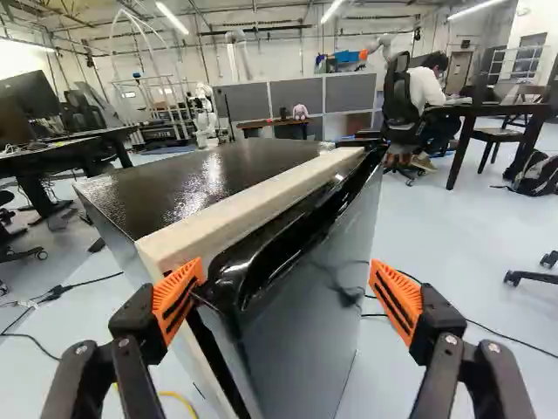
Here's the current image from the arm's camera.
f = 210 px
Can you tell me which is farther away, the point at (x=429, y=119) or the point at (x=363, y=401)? point at (x=429, y=119)
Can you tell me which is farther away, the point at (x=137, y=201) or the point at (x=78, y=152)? point at (x=78, y=152)
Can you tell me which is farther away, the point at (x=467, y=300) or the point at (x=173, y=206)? point at (x=467, y=300)
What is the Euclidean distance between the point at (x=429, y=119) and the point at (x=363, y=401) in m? 2.317
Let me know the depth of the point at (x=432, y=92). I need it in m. 1.815
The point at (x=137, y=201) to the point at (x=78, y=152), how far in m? 1.448
